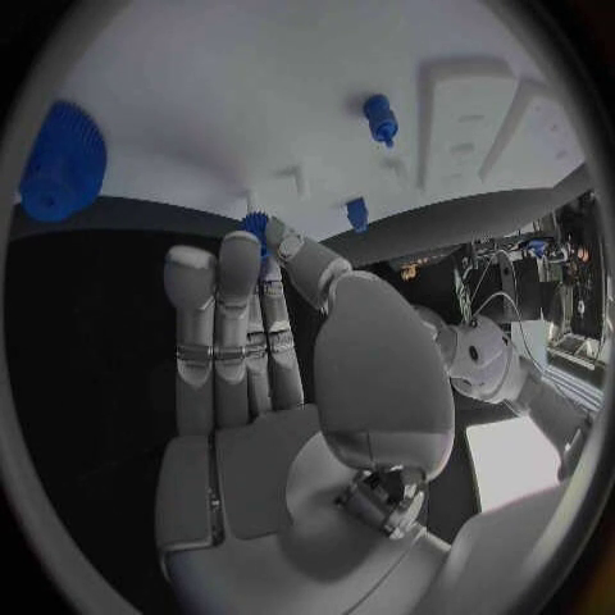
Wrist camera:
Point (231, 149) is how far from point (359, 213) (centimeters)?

Around 13.0 cm.

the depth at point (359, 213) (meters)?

Around 0.162 m.

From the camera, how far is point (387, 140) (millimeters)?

Around 62 mm.

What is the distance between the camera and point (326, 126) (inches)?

Around 2.9 in.

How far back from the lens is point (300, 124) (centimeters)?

Around 7.2 cm.

